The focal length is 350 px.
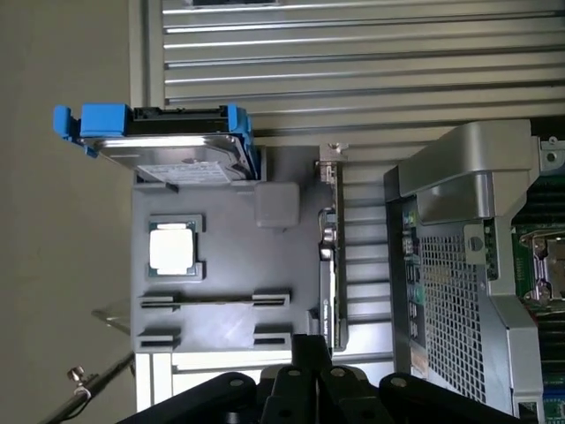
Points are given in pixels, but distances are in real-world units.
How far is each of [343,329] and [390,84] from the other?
0.853ft

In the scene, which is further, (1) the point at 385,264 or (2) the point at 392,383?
(1) the point at 385,264

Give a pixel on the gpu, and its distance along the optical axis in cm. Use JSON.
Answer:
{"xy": [331, 257], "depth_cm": 27.4}

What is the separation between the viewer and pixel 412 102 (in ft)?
1.23

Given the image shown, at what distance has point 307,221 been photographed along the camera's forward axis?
1.170 ft

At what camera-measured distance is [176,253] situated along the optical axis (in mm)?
337

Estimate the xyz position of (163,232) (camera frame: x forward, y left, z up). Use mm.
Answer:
(339, 115, -16)

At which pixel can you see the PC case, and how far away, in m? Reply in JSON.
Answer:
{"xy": [450, 291], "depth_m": 0.254}

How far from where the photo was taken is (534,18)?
0.39 m

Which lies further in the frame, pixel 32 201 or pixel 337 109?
pixel 32 201

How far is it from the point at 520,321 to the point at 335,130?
24.6 centimetres

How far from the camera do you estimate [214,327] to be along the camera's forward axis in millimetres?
344

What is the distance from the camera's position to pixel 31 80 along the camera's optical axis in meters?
1.29

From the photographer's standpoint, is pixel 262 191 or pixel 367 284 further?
pixel 367 284

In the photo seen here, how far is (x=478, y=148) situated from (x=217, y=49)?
0.959 feet

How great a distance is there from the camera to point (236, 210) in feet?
1.17

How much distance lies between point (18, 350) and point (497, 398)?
5.071ft

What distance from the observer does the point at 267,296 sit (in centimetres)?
33.0

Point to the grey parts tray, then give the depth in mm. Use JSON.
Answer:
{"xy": [229, 266], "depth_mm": 351}

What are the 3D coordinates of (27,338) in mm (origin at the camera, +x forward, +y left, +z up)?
(1242, 919, -444)
